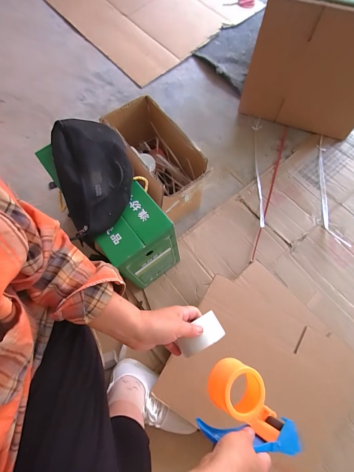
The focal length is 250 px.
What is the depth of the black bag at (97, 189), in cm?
49.9
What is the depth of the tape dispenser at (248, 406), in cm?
40.7
